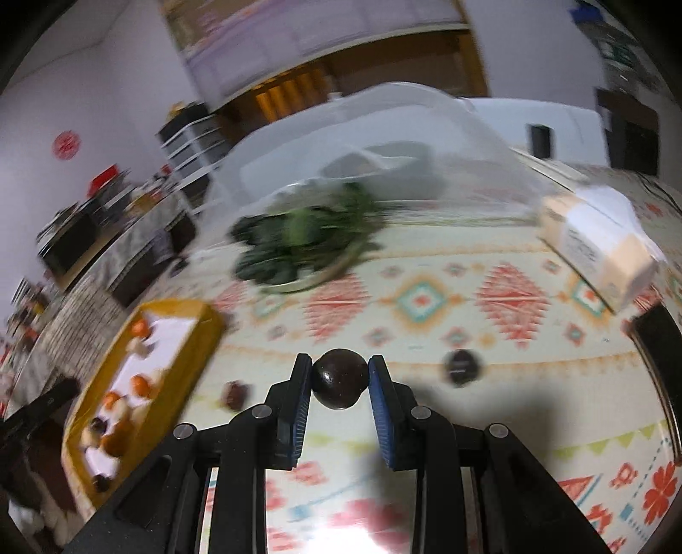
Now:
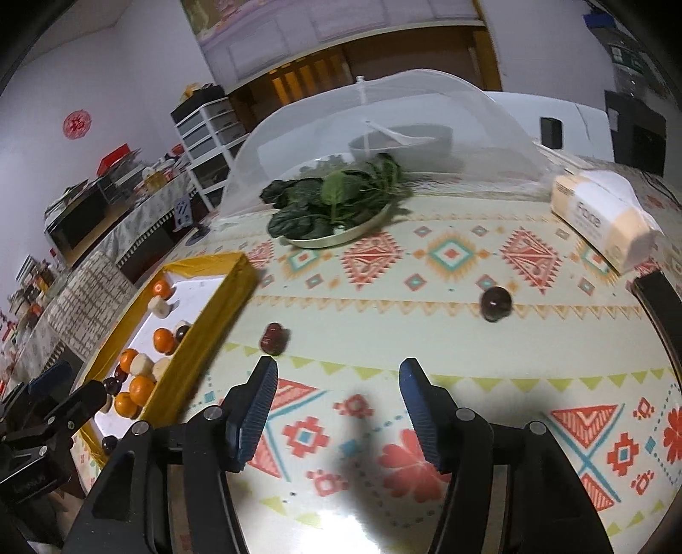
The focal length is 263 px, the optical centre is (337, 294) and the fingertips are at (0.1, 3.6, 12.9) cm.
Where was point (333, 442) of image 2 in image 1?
[288, 504]
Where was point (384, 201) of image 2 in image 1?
[347, 241]
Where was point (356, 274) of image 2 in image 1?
[318, 325]
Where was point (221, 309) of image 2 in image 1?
[188, 361]
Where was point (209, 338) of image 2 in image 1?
[177, 391]
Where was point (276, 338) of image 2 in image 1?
[240, 396]
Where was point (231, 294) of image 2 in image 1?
[197, 345]
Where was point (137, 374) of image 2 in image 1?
[118, 420]
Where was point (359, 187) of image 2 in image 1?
[323, 225]
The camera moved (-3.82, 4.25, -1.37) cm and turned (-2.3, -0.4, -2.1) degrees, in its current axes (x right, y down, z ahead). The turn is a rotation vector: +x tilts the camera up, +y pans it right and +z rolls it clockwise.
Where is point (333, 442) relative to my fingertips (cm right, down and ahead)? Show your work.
Match in image 1: (288, 504)
Lens distortion: too large to triangulate
Depth ~ 16.4 cm
Right of the camera ~ -0.2 cm
Down from the camera ~ 10.4 cm
Offset = (right, down, depth) - fingertips = (-0.2, 10.4, 16.4) - (0.1, 3.6, 12.9) = (-0.3, 6.8, 3.5) cm
Between the fingers? no
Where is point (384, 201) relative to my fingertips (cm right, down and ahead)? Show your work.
Match in image 1: (347, 241)
Lens distortion: small
With the camera's turn undone = (347, 241) rotated by (2.3, 0.4, 2.1) degrees = (351, 230)
Disparity in x = 351 - 384 = -33 px
Pixels from centre = 351 - 337 = 14 px
Depth = (focal length * move right - pixels from centre * move ahead) / disparity = (263 * (-3.82) - 14 * (-1.37)) / (-33) = (-1004.66 - (-19.18)) / (-33) = -985.48 / (-33) = 29.9 cm
Right of the camera ~ 5.7 cm
Down from the camera ~ -11.2 cm
Offset = (right, down, depth) - fingertips = (5.7, -11.2, 29.9) - (0.1, 3.6, 12.9) = (5.6, -14.8, 17.0) cm
Between the fingers? no
